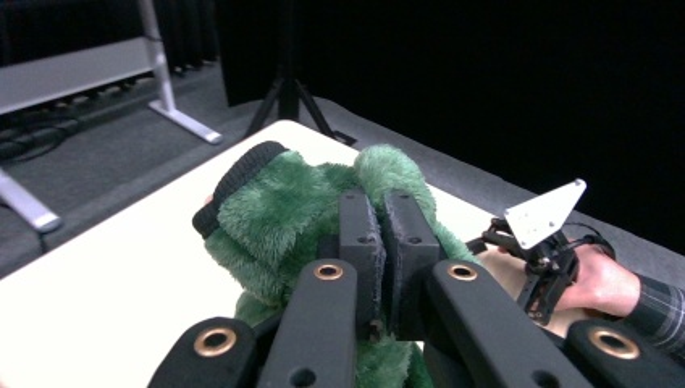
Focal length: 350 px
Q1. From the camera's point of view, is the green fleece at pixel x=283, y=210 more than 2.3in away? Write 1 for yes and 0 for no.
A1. 1

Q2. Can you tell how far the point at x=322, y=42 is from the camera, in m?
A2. Looks like 1.328m.

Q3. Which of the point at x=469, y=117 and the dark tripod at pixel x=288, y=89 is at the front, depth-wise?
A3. That's the point at x=469, y=117.

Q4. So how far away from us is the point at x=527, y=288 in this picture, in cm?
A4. Its depth is about 38.9cm.

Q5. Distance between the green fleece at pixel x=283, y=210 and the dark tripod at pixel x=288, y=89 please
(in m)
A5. About 1.534m, straight-line.

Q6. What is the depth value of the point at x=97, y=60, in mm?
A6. 1467mm from the camera.

